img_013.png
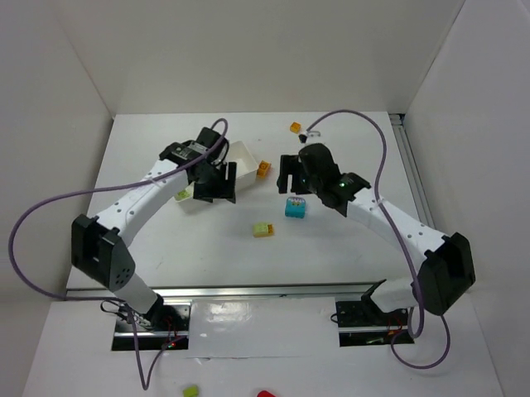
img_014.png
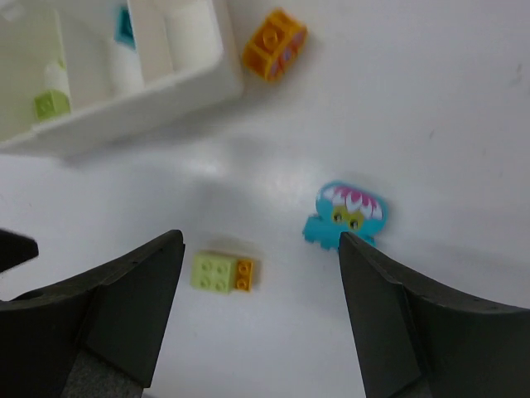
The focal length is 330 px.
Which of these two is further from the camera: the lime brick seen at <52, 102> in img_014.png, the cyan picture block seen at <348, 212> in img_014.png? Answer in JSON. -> {"value": "lime brick"}
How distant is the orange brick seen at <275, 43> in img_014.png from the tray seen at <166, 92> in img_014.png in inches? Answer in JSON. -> {"value_in": 4.3}
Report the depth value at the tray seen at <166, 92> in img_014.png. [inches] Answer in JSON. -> {"value_in": 11.0}
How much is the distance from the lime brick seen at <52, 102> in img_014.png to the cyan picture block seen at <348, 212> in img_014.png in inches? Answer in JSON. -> {"value_in": 14.5}
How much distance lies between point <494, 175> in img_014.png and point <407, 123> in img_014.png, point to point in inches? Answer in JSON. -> {"value_in": 3.4}
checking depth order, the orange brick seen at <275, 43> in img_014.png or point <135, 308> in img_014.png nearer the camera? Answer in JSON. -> {"value": "point <135, 308> in img_014.png"}
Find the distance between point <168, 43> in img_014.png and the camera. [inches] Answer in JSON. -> {"value_in": 14.5}
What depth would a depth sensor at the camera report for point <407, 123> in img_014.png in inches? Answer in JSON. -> {"value_in": 11.9}
